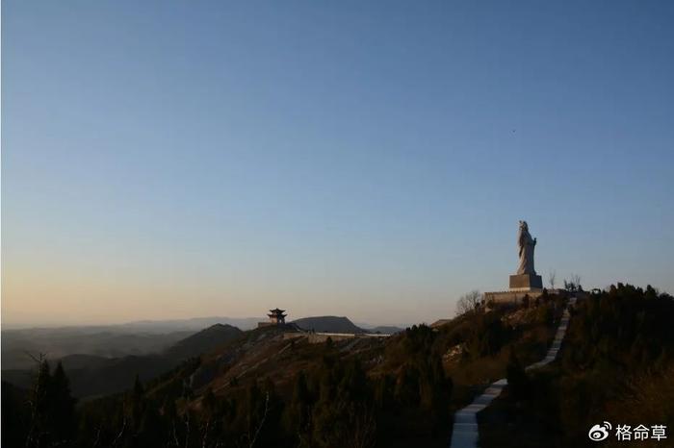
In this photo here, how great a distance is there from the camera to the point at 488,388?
836 inches

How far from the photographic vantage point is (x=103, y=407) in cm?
2194

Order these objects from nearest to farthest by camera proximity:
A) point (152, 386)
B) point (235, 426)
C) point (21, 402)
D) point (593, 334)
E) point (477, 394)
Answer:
1. point (21, 402)
2. point (235, 426)
3. point (477, 394)
4. point (593, 334)
5. point (152, 386)

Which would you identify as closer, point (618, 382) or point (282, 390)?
point (618, 382)

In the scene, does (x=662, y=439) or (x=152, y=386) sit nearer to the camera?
(x=662, y=439)

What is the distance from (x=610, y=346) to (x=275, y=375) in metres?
20.4

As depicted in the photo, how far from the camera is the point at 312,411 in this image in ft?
46.9

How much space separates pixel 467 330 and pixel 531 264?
877cm

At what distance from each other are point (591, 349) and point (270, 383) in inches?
626

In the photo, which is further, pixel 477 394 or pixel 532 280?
pixel 532 280

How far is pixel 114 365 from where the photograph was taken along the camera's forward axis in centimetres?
5812

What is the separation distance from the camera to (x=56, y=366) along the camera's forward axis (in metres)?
15.5

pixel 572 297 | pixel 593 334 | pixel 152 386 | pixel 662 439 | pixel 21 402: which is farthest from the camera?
pixel 152 386

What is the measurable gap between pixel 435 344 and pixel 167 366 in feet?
139

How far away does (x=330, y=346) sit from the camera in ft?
144

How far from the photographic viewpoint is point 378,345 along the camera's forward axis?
40656 mm

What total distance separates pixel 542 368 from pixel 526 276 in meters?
17.1

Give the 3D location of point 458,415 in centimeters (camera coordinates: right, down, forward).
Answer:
(344, 542, 1675)

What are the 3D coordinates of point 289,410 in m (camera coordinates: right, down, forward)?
(-1.26, 4.91, 15.63)

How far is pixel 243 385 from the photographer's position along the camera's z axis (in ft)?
116

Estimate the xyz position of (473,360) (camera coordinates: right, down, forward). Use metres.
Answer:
(6.62, 6.62, 28.84)

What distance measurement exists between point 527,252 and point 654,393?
29.8 metres

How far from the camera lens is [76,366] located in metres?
56.4
